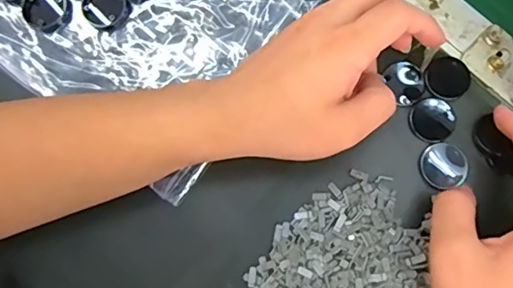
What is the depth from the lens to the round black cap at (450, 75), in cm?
35.8
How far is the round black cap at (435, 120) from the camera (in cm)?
35.2
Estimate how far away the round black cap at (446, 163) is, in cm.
34.3
